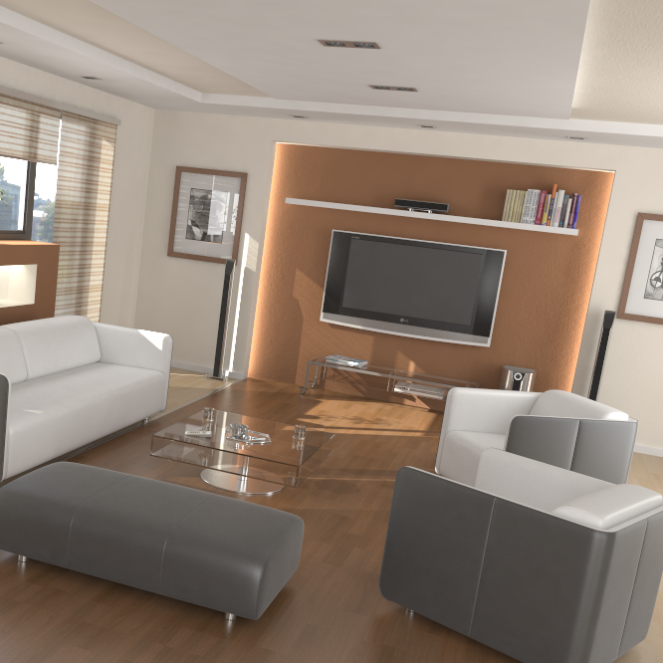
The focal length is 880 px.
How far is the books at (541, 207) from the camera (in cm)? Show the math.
Opposite edges: (544, 190), (537, 224)
Actual size ≈ 30.4 cm
Apparent size = √((544 - 537)² + (224 - 190)²) = 35 px
Depth = focal length · actual size / apparent size = 880 · 30.4 / 35 = 764.3 cm
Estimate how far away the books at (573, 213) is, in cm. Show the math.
Opposite edges: (577, 193), (570, 228)
Actual size ≈ 31.0 cm
Apparent size = √((577 - 570)² + (228 - 193)²) = 36 px
Depth = focal length · actual size / apparent size = 880 · 31.0 / 36 = 757.8 cm
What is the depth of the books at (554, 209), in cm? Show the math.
Opposite edges: (558, 192), (552, 225)
Actual size ≈ 29.5 cm
Apparent size = √((558 - 552)² + (225 - 192)²) = 34 px
Depth = focal length · actual size / apparent size = 880 · 29.5 / 34 = 763.5 cm
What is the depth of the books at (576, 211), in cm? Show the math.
Opposite edges: (579, 194), (573, 228)
Actual size ≈ 29.7 cm
Apparent size = √((579 - 573)² + (228 - 194)²) = 35 px
Depth = focal length · actual size / apparent size = 880 · 29.7 / 35 = 746.7 cm
